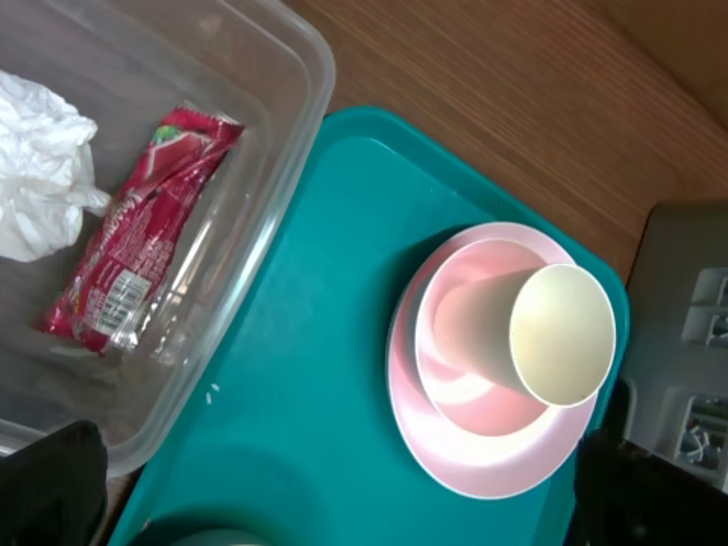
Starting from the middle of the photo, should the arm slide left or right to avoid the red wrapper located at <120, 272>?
Right

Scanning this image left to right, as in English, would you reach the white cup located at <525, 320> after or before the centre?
After

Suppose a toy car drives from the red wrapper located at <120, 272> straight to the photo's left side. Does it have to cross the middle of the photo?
No

